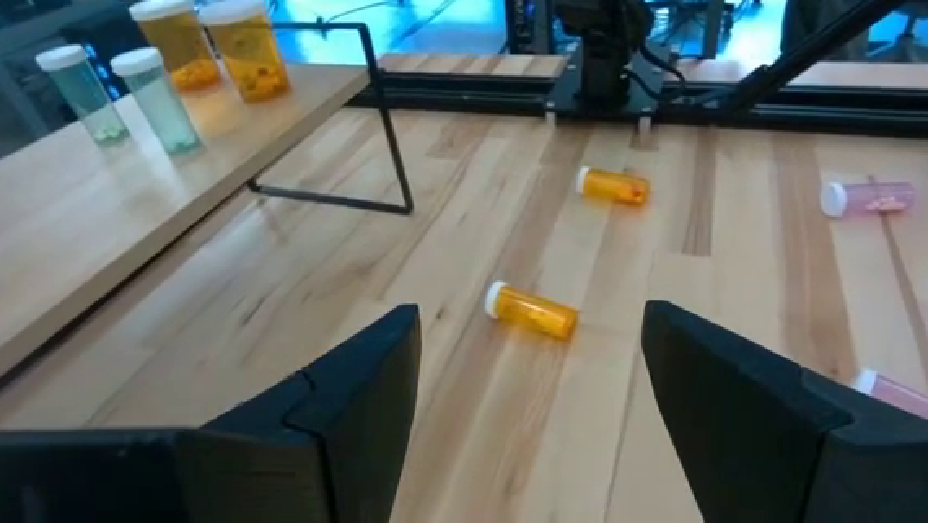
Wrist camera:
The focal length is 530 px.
Question: To aim at the white cap at (65, 56), where should the TCP go, across and up or down?
[A] 27.7 centimetres to the right, then 4.9 centimetres up
[B] 27.7 centimetres to the right, then 4.9 centimetres down
[C] 27.7 centimetres to the left, then 4.9 centimetres up
[D] 27.7 centimetres to the left, then 4.9 centimetres down
Answer: C

Question: Is the separation between the pink pill bottle and the tool tip below 90 centimetres?
[A] No
[B] Yes
Answer: B

Question: By how much should the gripper move forward to bring its tips level with the white cap at (65, 56)?
[A] 63.0 centimetres
[B] 40.0 centimetres
[C] 25.4 centimetres
Answer: C

